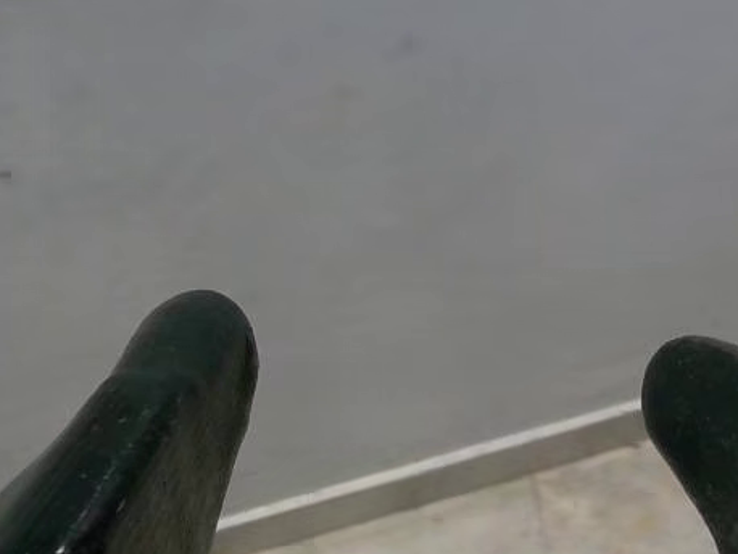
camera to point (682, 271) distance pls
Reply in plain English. The depth is 85.6 centimeters.
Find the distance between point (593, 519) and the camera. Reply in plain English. About 93.0 centimeters from the camera.
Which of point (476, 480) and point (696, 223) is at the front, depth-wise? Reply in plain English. Closer: point (696, 223)
